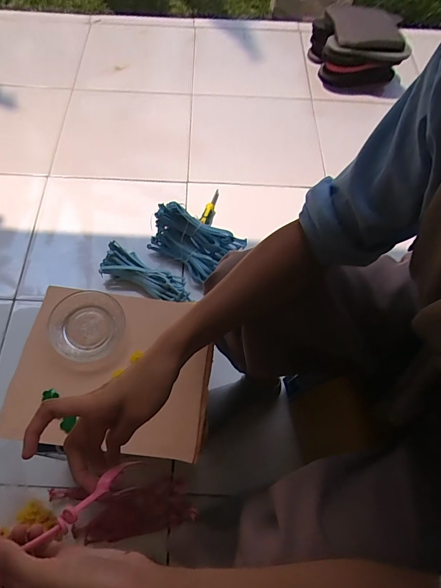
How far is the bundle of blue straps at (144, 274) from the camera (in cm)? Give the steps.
Endpoints: (104, 257), (190, 300)
Actual size ≈ 22.3 cm
Size in pixels = sqrt((190 - 104)^2 + (300 - 257)^2) = 96 px
Focal length ≈ 360 px
Distance from the camera = focal length * actual size / size in pixels = 360 * 22.3 / 96 = 83.6 cm
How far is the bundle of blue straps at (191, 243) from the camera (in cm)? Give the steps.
Endpoints: (160, 204), (242, 249)
Actual size ≈ 22.4 cm
Size in pixels = sqrt((242 - 160)^2 + (249 - 204)^2) = 94 px
Distance from the camera = focal length * actual size / size in pixels = 360 * 22.4 / 94 = 85.8 cm
